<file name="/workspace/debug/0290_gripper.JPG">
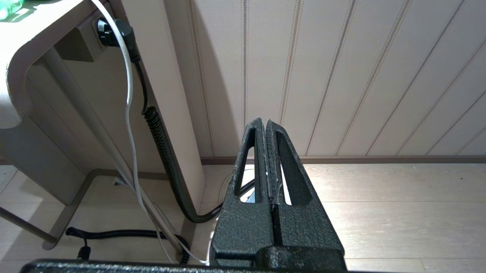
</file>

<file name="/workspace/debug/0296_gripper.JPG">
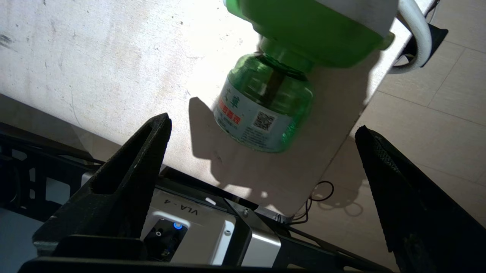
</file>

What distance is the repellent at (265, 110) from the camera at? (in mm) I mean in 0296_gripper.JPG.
~108 mm

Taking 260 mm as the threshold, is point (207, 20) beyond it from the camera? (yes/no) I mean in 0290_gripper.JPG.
yes

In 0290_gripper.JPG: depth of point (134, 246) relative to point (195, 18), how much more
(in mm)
~335 mm

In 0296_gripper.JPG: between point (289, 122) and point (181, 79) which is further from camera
point (181, 79)

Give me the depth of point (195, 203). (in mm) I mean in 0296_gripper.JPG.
~439 mm

